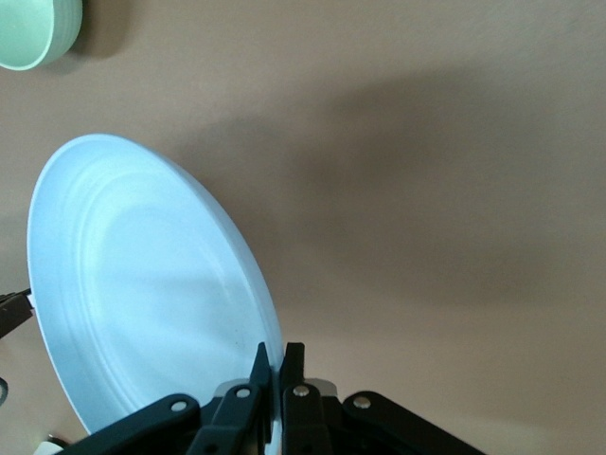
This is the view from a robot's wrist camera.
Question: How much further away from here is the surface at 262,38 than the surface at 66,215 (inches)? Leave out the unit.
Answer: 4.1

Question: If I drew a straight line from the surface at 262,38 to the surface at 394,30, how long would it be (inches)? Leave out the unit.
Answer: 4.3

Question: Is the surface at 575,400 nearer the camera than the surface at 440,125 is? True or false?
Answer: False.

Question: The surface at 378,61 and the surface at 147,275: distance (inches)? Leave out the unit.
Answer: 9.0

